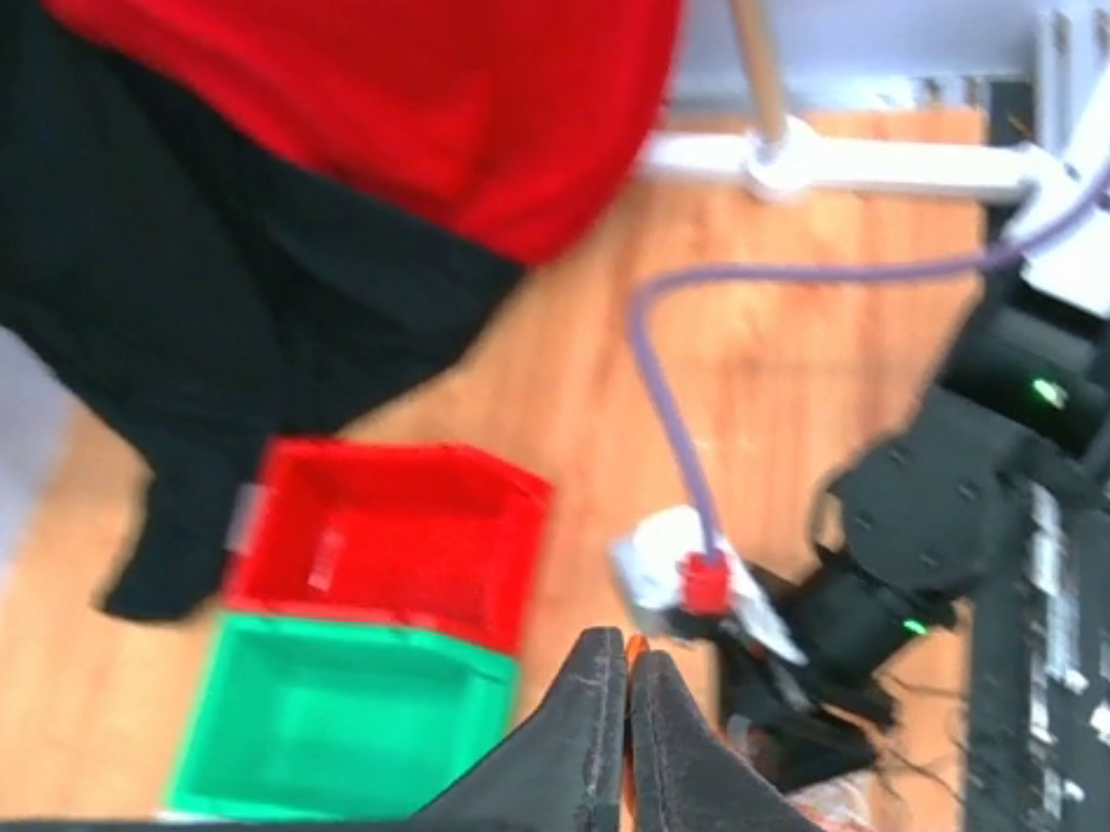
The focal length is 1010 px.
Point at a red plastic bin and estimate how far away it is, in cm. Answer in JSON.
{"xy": [398, 529], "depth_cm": 70.9}
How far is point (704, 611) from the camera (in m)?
0.40
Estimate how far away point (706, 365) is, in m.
0.71
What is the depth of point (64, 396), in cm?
81.5
